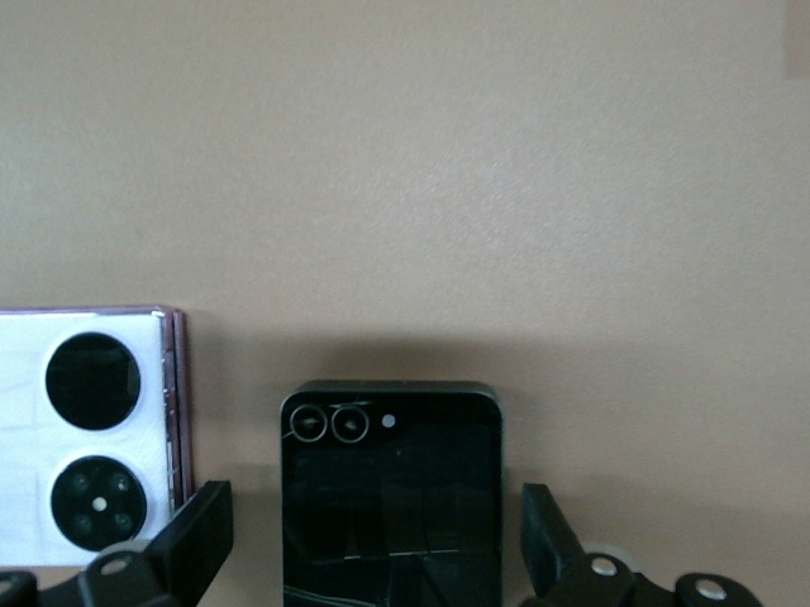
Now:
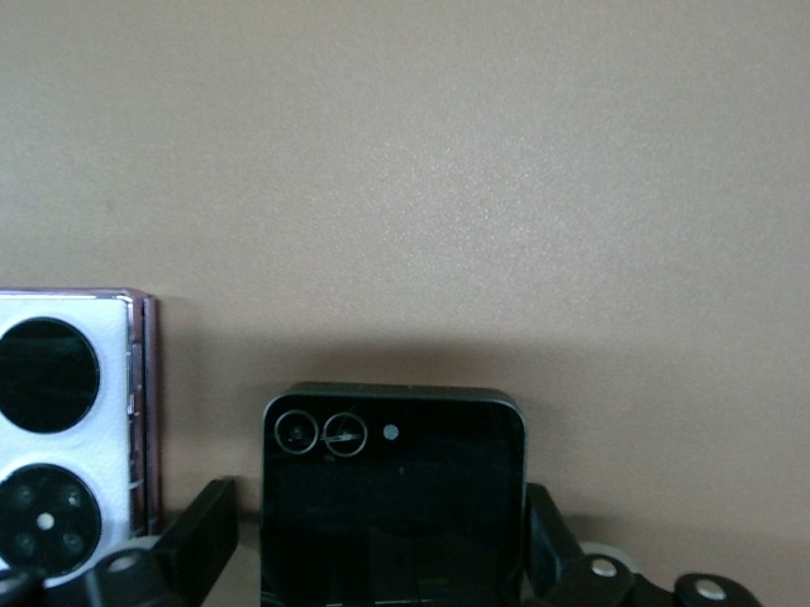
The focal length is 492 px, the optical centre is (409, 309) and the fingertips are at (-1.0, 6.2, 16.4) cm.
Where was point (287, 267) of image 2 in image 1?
[295, 281]
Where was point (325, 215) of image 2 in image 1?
[327, 235]
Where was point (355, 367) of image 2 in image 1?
[356, 366]
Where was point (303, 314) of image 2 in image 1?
[310, 321]
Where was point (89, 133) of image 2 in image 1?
[118, 168]
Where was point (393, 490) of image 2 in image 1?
[393, 469]
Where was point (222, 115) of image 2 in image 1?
[234, 150]
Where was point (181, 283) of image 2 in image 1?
[204, 298]
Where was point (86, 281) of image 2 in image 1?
[122, 299]
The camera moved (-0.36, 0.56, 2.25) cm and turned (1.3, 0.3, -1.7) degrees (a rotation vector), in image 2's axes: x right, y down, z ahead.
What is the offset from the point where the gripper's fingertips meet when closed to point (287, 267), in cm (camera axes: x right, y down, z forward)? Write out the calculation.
Same point in image 1: (295, 281)
Lens distortion: small
Without the rotation = (295, 281) rotated by (-1.3, -0.3, 1.7) degrees = (293, 289)
Disparity in y = 289 - 267 = 22 px
Pixels from centre = 289 - 309 = -20 px
Depth = (focal length * move down - pixels from centre * move ahead) / disparity = (492 * 0.56 - (-20) * 2.25) / 22 = (275.52 - (-45)) / 22 = 320.52 / 22 = 14.6 cm
Right of the camera = (x - centre x) * depth / focal length = (287 - 409) * 14.6 / 492 = -3.6 cm
Down from the camera = (y - centre y) * depth / focal length = (267 - 309) * 14.6 / 492 = -1.2 cm
Offset = (right, down, depth) - fingertips = (-3.6, -1.2, 14.6) - (-1.0, 6.2, 16.4) = (-2.6, -7.4, -1.8) cm
Would closing now pinch that exact spot? no
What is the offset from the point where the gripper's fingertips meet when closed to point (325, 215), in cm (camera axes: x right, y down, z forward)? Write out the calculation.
Same point in image 1: (327, 235)
Lens distortion: small
Without the rotation = (327, 235) rotated by (-1.3, -0.3, 1.7) degrees = (327, 244)
Disparity in y = 244 - 215 = 29 px
Pixels from centre = 244 - 309 = -65 px
Depth = (focal length * move down - pixels from centre * move ahead) / disparity = (492 * 0.56 - (-65) * 2.25) / 29 = (275.52 - (-146.25)) / 29 = 421.77 / 29 = 14.5 cm
Right of the camera = (x - centre x) * depth / focal length = (325 - 409) * 14.5 / 492 = -2.5 cm
Down from the camera = (y - centre y) * depth / focal length = (215 - 309) * 14.5 / 492 = -2.8 cm
Offset = (right, down, depth) - fingertips = (-2.5, -2.8, 14.5) - (-1.0, 6.2, 16.4) = (-1.5, -9.0, -1.9) cm
Would closing now pinch that exact spot? no
